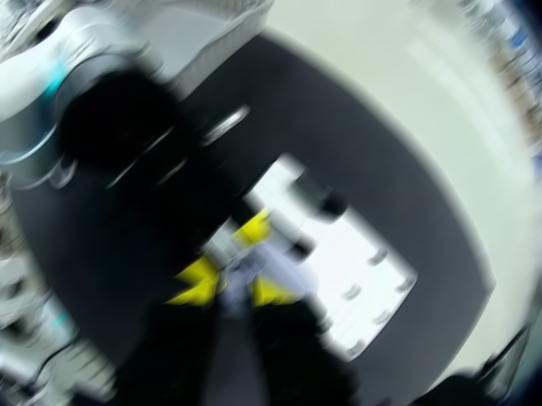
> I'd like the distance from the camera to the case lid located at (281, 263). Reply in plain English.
Looks like 11.1 cm.
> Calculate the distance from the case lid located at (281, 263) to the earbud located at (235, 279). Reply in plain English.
My estimate is 3.2 cm.
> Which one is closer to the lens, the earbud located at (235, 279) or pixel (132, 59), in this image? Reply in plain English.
Pixel (132, 59) is in front.
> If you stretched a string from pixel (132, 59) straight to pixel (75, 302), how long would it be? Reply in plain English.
About 39.5 cm, straight-line.
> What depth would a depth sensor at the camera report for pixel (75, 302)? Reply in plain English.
The depth is 22.9 cm.
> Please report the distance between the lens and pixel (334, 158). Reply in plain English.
Roughly 29.2 cm from the viewpoint.
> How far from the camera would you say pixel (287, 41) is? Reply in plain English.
Around 31.4 cm.
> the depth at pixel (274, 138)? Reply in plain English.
About 28.7 cm.
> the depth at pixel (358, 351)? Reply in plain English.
The camera is 26.0 cm from pixel (358, 351).
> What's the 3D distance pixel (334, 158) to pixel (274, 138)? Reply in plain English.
Estimated: 8.9 cm.
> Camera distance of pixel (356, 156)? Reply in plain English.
The depth is 29.6 cm.
